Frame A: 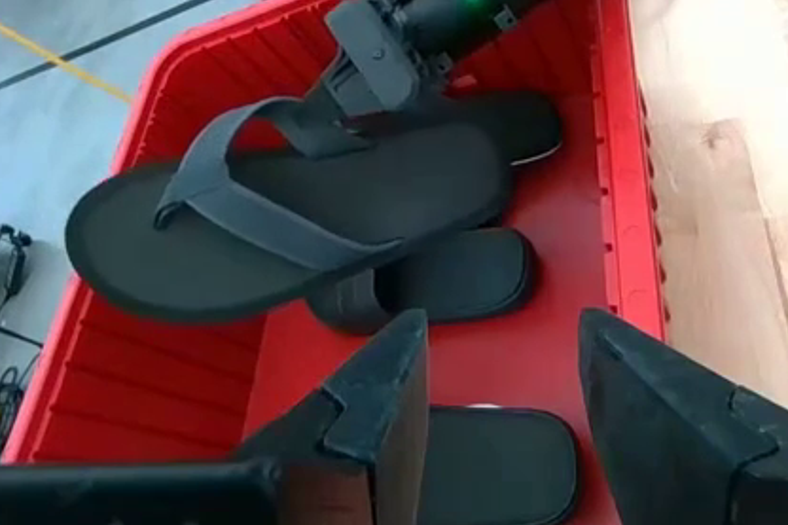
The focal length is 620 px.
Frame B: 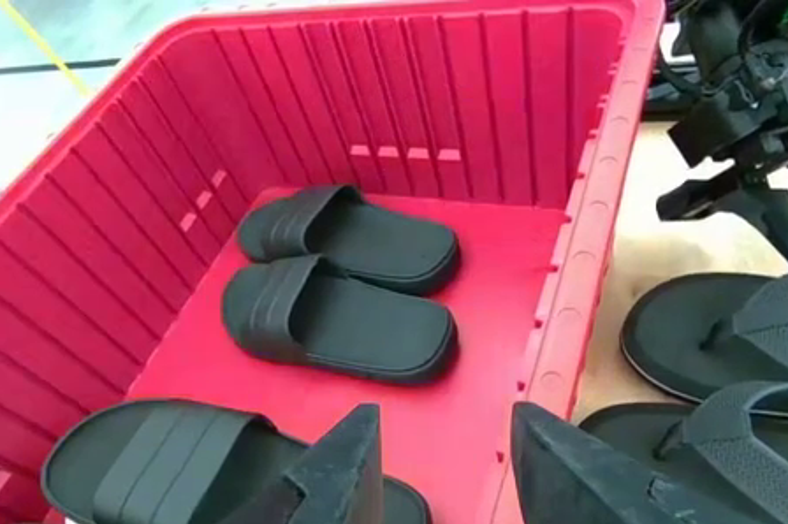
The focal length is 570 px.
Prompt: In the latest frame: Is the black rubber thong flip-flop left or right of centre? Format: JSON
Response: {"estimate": "right"}

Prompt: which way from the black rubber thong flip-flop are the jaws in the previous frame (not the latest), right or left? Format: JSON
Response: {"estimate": "right"}

